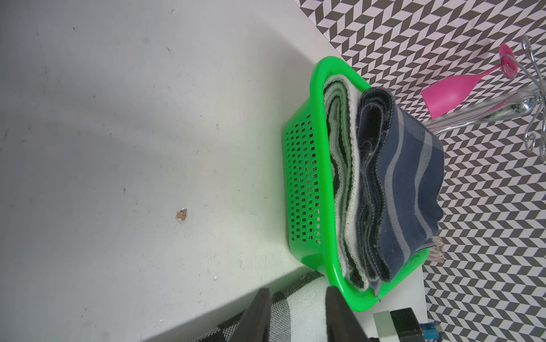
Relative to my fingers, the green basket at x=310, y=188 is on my right.
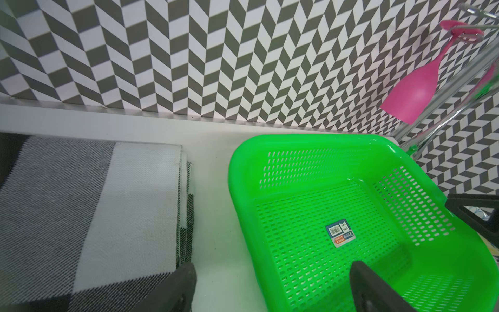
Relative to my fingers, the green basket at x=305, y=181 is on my right.
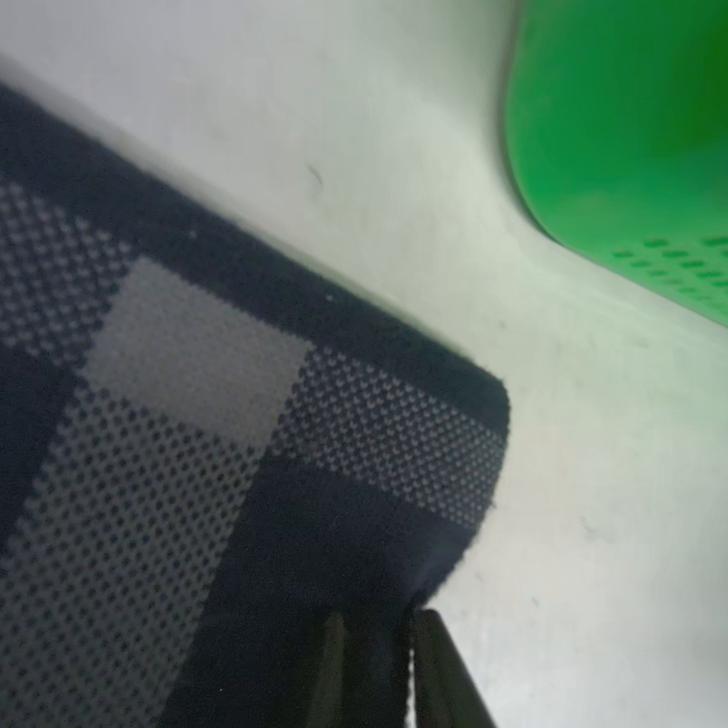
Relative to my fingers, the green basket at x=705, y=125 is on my right.
